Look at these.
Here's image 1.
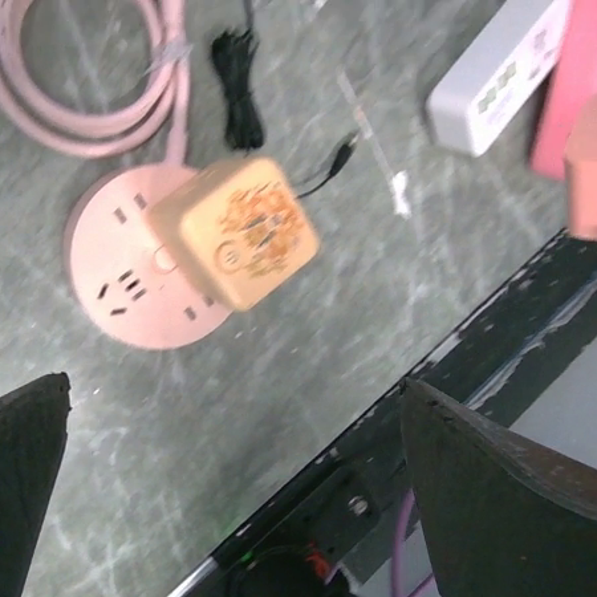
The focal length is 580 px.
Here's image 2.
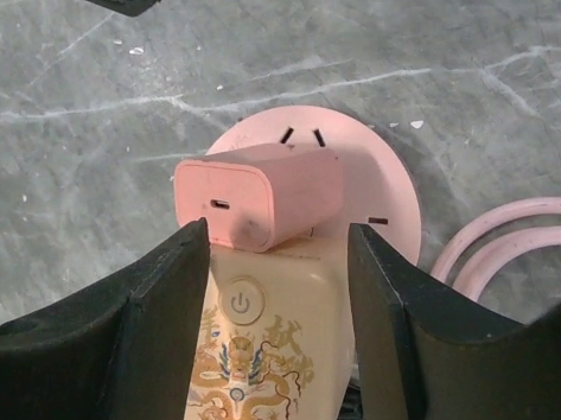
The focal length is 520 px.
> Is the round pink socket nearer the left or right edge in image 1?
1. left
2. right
1. left
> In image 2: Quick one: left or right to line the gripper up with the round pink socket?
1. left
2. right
2. right
